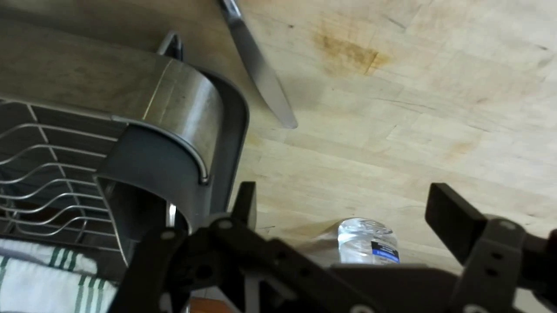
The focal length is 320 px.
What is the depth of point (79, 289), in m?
0.396
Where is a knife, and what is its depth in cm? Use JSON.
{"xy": [262, 73], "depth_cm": 29.4}
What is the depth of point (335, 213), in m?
0.479
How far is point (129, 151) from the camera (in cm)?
18.3
